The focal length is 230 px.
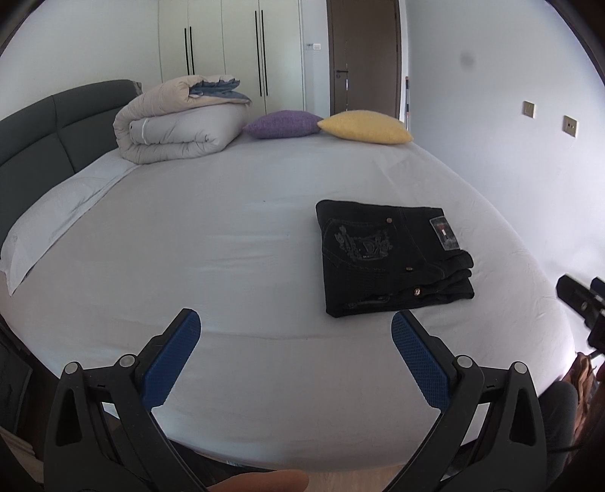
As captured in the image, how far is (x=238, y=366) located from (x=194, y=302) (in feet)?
0.451

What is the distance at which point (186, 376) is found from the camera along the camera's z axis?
24.9 centimetres

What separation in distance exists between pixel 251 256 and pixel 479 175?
81.30 inches

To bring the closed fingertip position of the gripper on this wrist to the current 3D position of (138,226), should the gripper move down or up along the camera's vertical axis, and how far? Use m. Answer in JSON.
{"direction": "up", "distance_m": 0.096}

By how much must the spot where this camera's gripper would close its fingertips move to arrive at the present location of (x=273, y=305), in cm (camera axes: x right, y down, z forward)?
(-3.8, 4.8, 21.1)

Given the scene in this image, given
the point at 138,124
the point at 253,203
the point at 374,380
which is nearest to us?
the point at 374,380

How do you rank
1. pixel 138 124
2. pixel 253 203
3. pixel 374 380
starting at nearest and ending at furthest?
pixel 374 380 < pixel 253 203 < pixel 138 124

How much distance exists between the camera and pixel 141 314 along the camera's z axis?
32.4 centimetres

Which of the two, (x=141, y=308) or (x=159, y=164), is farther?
(x=159, y=164)

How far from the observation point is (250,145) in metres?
1.065

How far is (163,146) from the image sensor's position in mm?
996

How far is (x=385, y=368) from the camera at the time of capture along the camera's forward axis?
256 mm

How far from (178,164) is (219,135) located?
9.14 inches

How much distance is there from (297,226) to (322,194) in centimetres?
16.5

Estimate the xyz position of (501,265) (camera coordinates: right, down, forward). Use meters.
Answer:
(0.439, 0.034, 0.378)

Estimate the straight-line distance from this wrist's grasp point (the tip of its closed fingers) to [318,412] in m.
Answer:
0.172

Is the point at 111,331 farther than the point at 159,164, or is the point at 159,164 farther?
the point at 159,164

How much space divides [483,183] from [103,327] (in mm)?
2325

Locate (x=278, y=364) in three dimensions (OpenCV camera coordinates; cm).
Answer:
(-2.6, 14.2, 26.9)

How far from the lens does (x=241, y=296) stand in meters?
0.356

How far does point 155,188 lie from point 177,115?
430 millimetres

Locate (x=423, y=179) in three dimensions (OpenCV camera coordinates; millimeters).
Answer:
(416, -233, 697)

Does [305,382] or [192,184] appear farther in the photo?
[192,184]

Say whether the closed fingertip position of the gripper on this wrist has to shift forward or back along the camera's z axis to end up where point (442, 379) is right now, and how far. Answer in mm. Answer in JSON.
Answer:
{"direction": "back", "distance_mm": 67}

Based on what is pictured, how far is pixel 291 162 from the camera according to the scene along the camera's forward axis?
2.708 feet

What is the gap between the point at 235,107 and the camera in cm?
100.7

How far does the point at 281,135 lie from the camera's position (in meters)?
1.106
